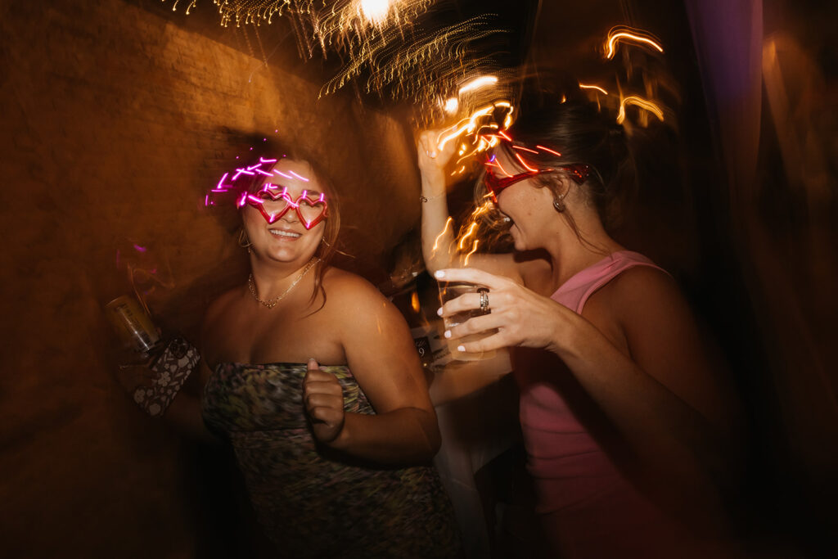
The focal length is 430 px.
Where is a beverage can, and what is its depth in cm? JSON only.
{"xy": [132, 322], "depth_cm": 73.4}
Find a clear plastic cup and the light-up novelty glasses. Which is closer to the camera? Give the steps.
Clear plastic cup: pixel (460, 318), depth ≈ 51.0 cm
Light-up novelty glasses: pixel (514, 178), depth ≈ 65.1 cm
Depths: 51.0 < 65.1
Closer to the camera: clear plastic cup
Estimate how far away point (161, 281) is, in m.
1.06
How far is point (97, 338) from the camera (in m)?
0.94
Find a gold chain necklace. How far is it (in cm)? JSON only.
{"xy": [286, 290], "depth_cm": 77.9}
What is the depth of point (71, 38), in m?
0.94
